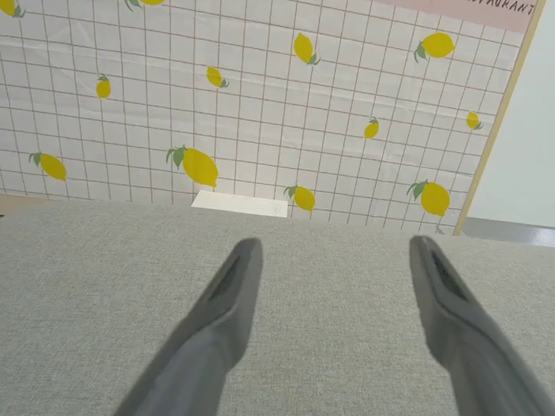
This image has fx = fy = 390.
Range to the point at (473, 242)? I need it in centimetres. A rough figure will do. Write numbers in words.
forty-six centimetres
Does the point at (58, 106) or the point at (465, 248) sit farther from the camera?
the point at (58, 106)
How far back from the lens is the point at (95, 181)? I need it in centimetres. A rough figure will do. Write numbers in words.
one hundred centimetres
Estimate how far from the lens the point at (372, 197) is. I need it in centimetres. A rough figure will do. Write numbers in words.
ninety-eight centimetres
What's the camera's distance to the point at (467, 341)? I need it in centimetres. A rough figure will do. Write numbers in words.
seven centimetres
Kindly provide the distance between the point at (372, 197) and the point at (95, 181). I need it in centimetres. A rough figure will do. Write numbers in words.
sixty-nine centimetres
